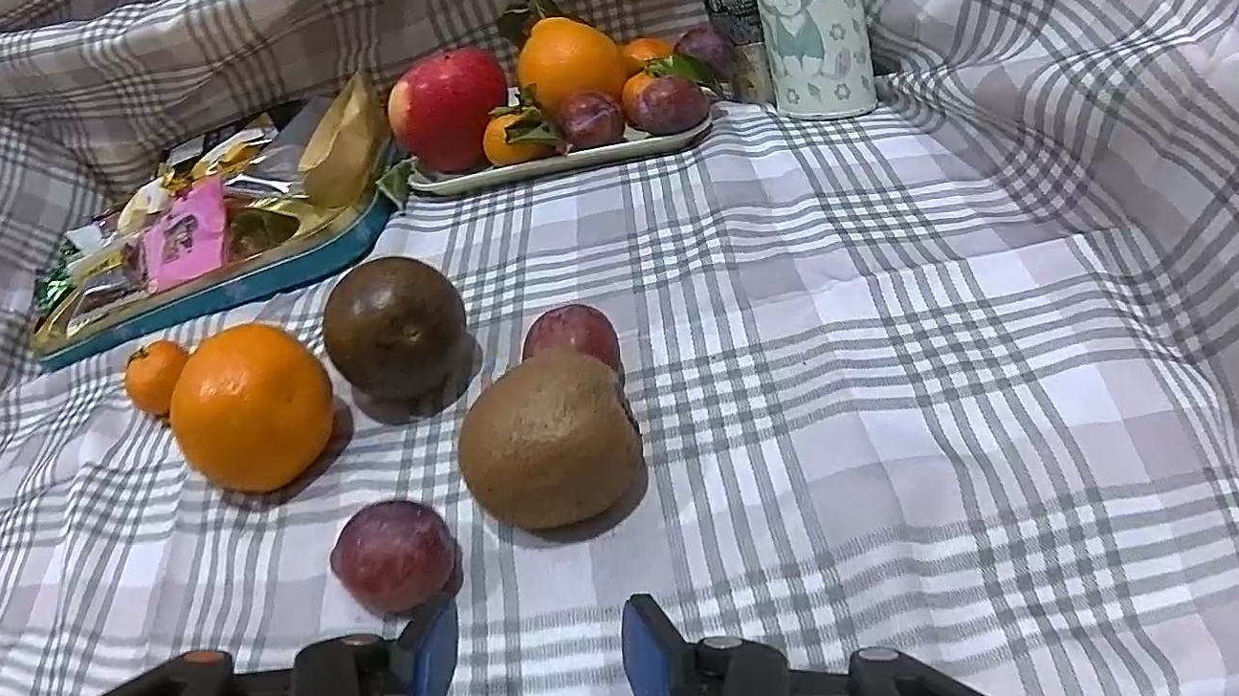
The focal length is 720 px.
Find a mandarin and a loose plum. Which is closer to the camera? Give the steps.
Mandarin: at (154, 377), depth ≈ 34.7 cm
Loose plum: at (393, 554), depth ≈ 21.9 cm
Comparison: 21.9 < 34.7
Closer to the camera: loose plum
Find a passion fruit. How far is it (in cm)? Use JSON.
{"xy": [393, 327], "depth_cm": 26.6}
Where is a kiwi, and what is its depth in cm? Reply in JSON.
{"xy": [549, 439], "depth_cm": 21.3}
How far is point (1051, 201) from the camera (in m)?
0.263
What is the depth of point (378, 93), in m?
0.492
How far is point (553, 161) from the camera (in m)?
0.388
